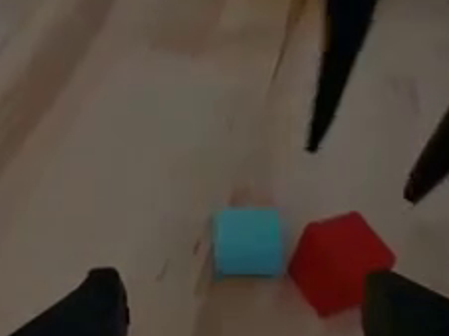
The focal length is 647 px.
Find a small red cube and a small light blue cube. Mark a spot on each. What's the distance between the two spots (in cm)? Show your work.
Small red cube: at (340, 261), depth: about 26.0 cm
Small light blue cube: at (249, 239), depth: about 28.2 cm
Gap in the image plane: about 3.6 cm
Depth gap = 28.2 - 26.0 = 2.2 cm
Straight-line distance = sqrt(gap in the image plane^2 + depth gap^2) = sqrt(3.6^2 + 2.2^2) = 4.2 cm
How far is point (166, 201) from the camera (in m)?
0.312
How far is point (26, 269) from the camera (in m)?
0.274
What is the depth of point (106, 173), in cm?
32.0
